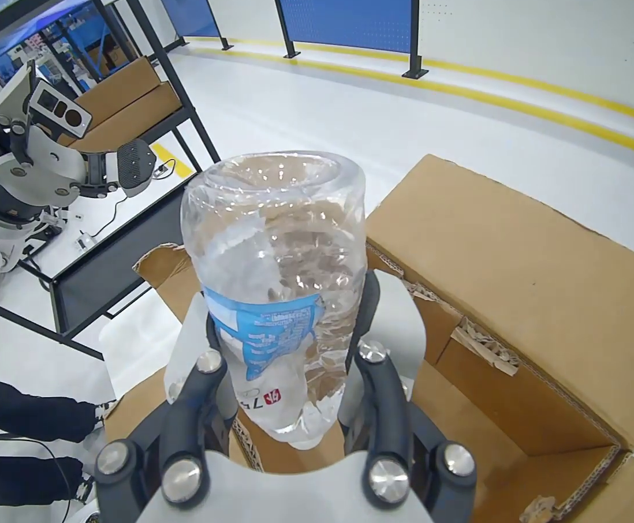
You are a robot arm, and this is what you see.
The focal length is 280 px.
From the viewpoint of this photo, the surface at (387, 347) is 0.3 ft away.
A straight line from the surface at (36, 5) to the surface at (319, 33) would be 8.0 ft long.
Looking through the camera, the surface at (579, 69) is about 4.9 ft away.
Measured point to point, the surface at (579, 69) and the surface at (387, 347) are 7.4 ft apart.
